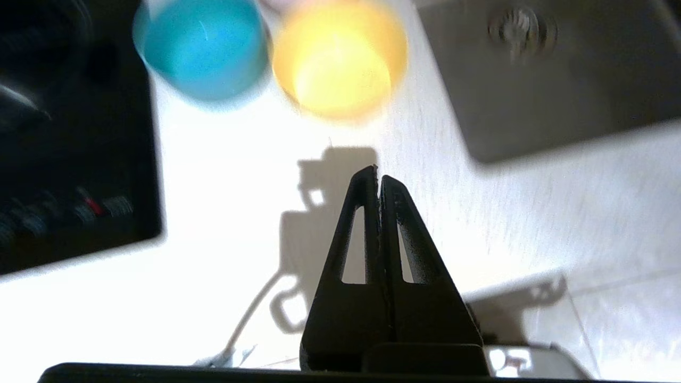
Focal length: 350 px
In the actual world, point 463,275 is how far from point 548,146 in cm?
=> 15.2
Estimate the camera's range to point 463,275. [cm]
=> 30.3
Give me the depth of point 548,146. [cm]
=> 33.0
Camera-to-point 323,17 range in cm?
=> 34.2
